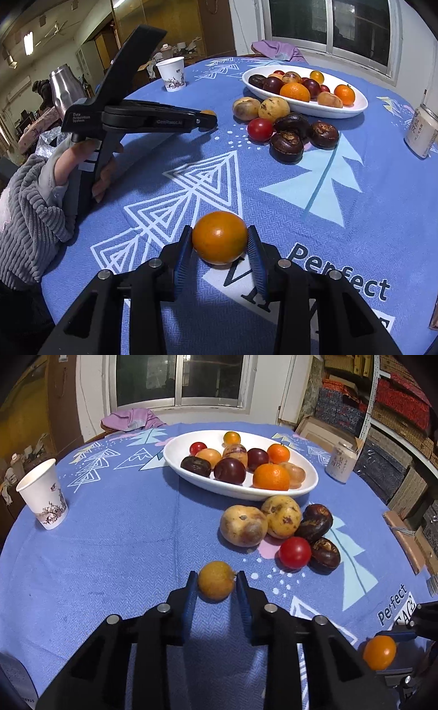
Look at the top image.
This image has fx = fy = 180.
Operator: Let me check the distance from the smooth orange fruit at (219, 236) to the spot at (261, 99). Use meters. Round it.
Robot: Around 0.27 meters, point to point.
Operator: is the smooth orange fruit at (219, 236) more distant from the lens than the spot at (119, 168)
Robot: No.
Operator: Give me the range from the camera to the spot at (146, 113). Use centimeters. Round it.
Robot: The camera is 13 centimeters from the spot at (146, 113).
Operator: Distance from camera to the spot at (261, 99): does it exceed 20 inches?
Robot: No.
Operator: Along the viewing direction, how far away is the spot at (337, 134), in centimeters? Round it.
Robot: Roughly 18 centimeters from the viewpoint.
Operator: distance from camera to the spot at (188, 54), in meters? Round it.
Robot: Somewhere near 1.18 meters.
